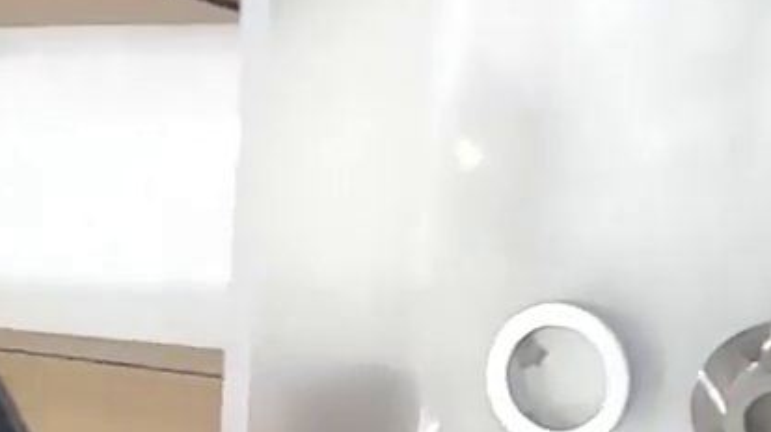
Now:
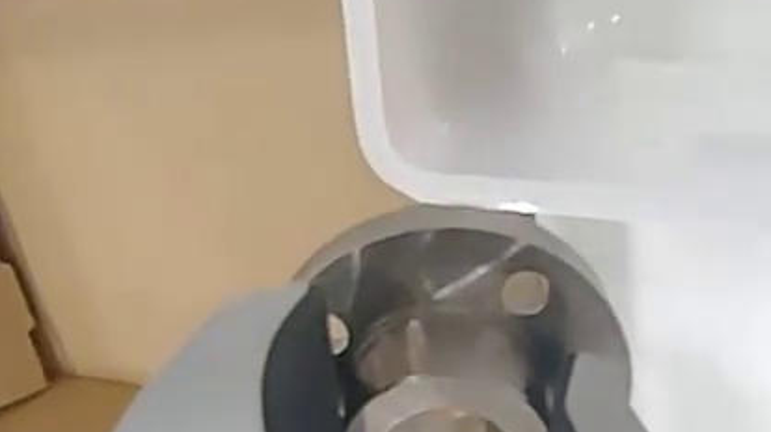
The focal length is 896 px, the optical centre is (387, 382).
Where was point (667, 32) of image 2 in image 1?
out of view
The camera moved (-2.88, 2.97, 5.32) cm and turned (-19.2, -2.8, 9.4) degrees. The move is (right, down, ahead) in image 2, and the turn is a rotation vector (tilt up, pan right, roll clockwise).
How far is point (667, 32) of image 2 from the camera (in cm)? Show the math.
Match in image 1: out of view, so can't triangulate
Depth ≈ 25.9 cm
